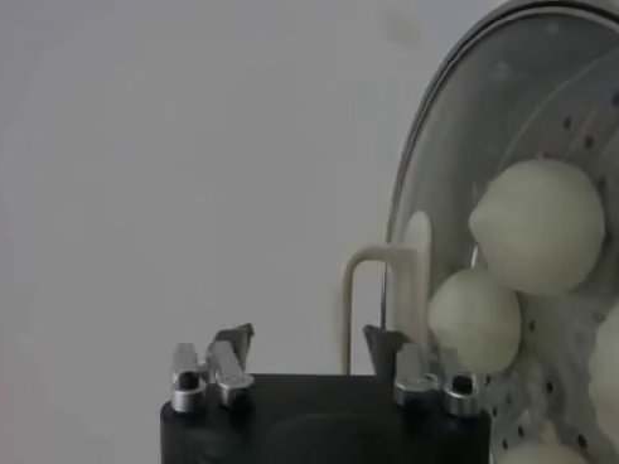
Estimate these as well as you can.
Input: Is point (173, 115) in front of point (488, 279), as seen from the camera? Yes or no?
Output: no
Input: What's the depth to point (164, 69)?
Output: Its depth is about 51.8 cm.
Input: Looking at this photo, what's the depth of point (122, 169)?
Output: It's about 50.8 cm away.
Input: Checking: how far is point (165, 133) from my camera right now?
Output: Depth: 51.5 cm.
Input: Report the depth value at point (286, 304).
Output: 51.6 cm.
Input: What's the camera depth reading for point (88, 197)?
Output: Maybe 50.2 cm.
